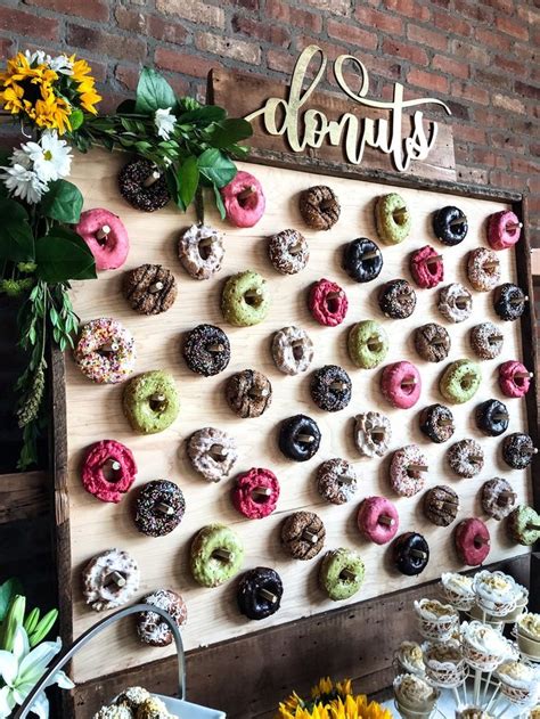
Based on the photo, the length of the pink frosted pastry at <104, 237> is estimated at eight centimetres.
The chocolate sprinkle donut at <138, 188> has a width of seven centimetres.
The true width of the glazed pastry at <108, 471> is eight centimetres.
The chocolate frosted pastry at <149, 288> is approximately seven centimetres in width.
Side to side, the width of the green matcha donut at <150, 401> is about nine centimetres.
